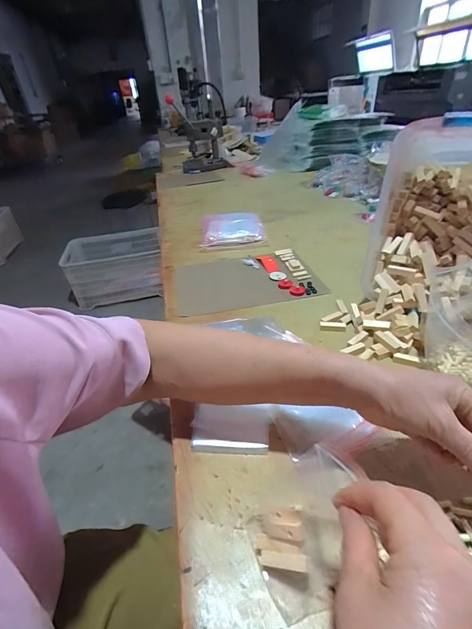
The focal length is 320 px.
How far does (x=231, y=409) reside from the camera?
389mm

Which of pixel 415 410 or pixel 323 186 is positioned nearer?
pixel 415 410

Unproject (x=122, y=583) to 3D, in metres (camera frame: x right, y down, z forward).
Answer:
(-0.129, 0.305, 0.359)

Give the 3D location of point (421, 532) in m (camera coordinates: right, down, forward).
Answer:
(0.090, 0.106, 0.154)

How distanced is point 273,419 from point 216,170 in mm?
1730

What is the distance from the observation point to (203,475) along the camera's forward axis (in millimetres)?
330

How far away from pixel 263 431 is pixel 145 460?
95.5cm

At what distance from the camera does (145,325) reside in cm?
34.4

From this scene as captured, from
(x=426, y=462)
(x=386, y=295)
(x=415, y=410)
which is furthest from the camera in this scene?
(x=386, y=295)

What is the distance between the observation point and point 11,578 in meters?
0.220

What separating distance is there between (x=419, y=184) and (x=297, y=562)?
0.565m

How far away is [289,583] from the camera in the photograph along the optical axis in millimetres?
256

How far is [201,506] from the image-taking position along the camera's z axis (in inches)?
11.94

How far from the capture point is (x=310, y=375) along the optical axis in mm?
286

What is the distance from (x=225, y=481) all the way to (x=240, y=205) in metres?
1.051

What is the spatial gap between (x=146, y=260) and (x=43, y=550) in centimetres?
188.6

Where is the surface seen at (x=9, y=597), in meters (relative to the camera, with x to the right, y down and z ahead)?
(-0.156, 0.194, 0.217)

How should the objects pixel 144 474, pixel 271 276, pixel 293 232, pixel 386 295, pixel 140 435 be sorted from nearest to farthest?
pixel 386 295, pixel 271 276, pixel 293 232, pixel 144 474, pixel 140 435

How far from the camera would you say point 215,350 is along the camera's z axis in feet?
1.040

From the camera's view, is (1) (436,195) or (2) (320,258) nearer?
(1) (436,195)

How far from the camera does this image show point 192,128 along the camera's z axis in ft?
6.063

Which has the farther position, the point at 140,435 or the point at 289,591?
the point at 140,435

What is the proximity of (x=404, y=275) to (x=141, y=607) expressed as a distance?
1.848 feet
